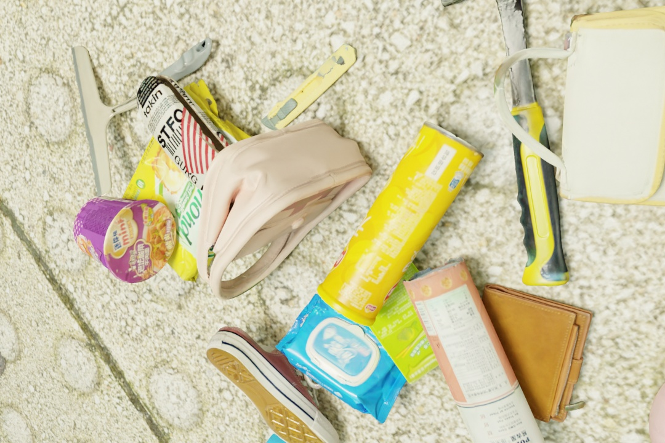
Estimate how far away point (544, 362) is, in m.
0.585
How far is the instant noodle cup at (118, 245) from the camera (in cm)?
74.6
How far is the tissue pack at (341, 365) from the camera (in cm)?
68.9
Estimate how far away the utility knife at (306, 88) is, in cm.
67.7
